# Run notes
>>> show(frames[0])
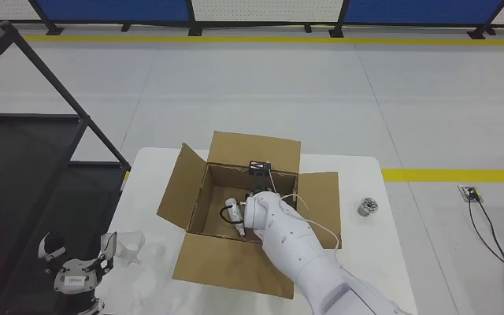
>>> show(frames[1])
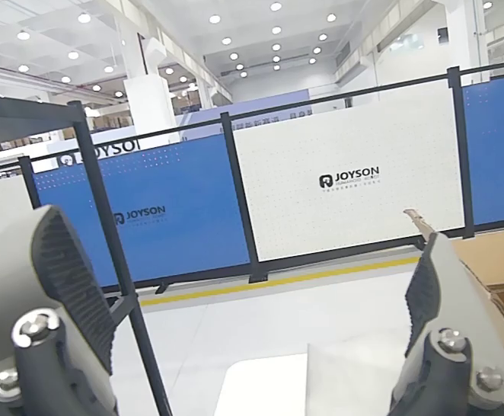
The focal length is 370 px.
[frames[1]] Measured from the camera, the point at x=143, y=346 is 69 cm away.
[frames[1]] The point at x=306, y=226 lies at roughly 252 cm from the camera.
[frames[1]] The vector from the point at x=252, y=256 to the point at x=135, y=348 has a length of 100 cm.
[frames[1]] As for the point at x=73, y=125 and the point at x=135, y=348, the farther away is the point at x=135, y=348.
